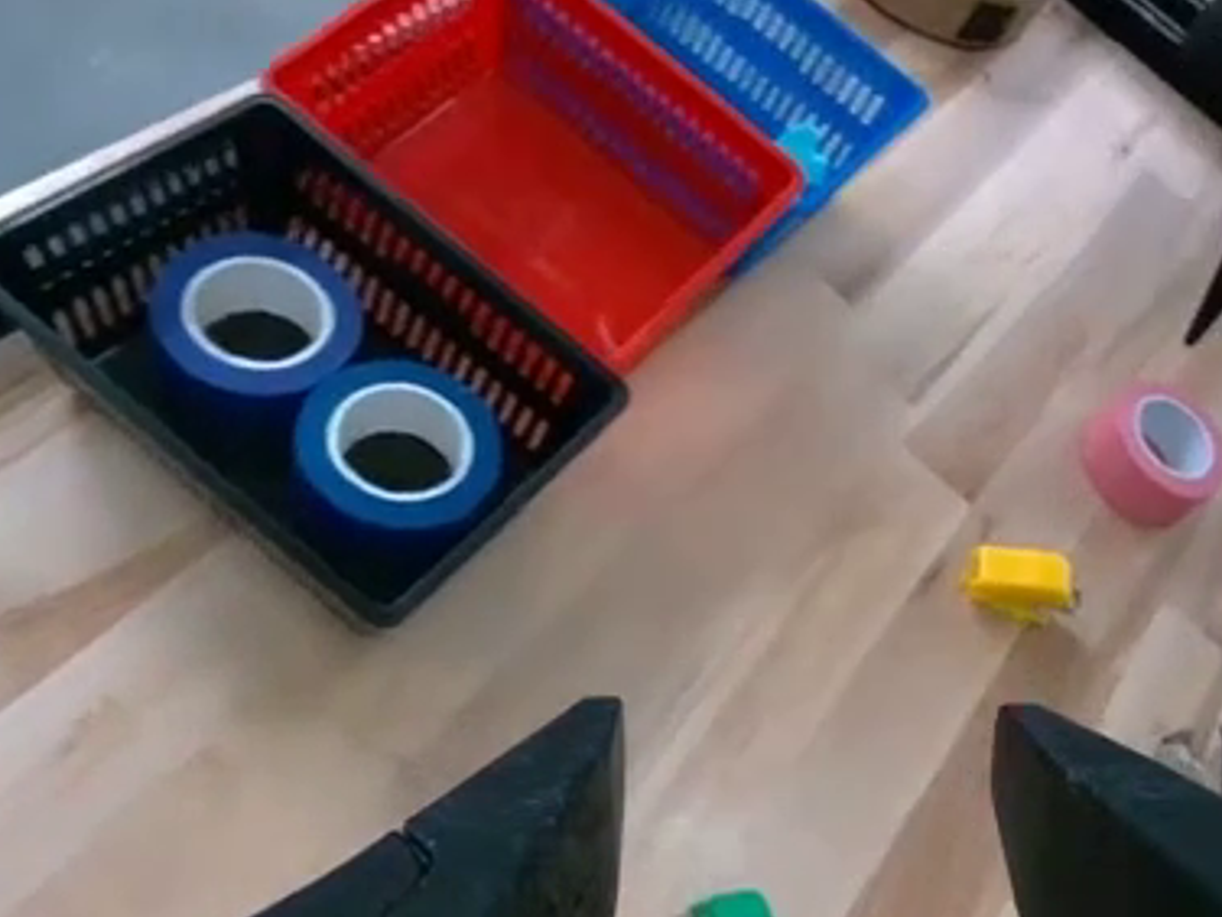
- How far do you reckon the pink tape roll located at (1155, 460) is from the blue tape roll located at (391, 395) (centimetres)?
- about 31.3 cm
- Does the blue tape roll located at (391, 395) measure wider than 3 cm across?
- yes
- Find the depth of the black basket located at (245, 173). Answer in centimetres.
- about 34.1 cm
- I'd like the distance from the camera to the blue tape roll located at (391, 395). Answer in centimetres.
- about 33.6 cm
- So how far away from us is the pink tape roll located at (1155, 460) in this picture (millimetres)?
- about 449 mm
